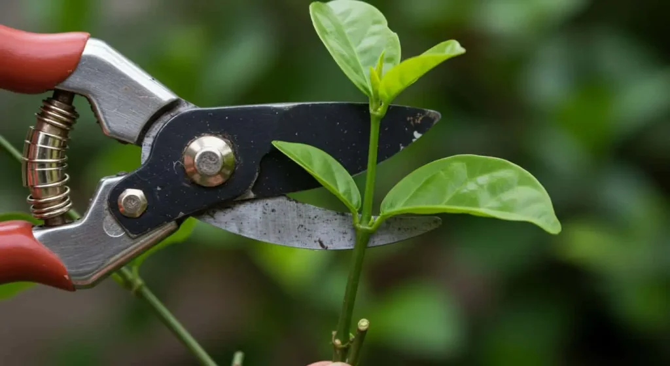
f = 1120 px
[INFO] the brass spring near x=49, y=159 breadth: 1.2 centimetres
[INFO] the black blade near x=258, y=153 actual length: 9.8 centimetres
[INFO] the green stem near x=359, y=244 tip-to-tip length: 6.8 centimetres
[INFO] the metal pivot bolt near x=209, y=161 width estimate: 1.5 centimetres
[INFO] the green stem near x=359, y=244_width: 0.3 centimetres
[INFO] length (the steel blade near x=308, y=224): 7.1 centimetres
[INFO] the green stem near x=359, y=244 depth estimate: 29.6 centimetres
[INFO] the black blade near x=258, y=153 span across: 2.7 centimetres
